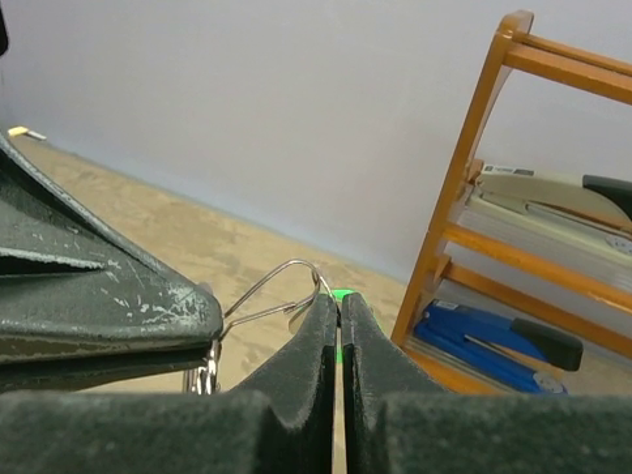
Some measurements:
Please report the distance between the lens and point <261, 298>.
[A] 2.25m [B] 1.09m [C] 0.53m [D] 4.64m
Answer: C
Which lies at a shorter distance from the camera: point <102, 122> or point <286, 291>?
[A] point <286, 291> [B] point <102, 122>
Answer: A
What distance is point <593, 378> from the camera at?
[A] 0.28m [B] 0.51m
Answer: B
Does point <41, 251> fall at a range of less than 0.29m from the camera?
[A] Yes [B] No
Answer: A
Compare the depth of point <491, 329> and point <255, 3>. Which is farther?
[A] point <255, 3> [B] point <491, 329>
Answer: A
